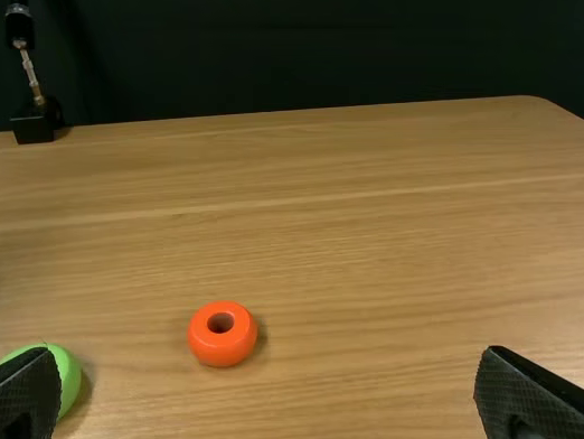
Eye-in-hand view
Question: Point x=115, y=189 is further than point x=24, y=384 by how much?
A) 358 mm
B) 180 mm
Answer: A

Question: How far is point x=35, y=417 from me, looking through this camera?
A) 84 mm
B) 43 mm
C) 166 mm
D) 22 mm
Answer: A

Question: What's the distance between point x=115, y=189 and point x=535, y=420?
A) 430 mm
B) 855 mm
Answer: A

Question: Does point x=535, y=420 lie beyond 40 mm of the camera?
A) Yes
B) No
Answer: A

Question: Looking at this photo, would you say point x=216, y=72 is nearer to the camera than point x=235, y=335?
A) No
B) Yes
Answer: A

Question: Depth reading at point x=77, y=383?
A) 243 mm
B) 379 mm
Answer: A

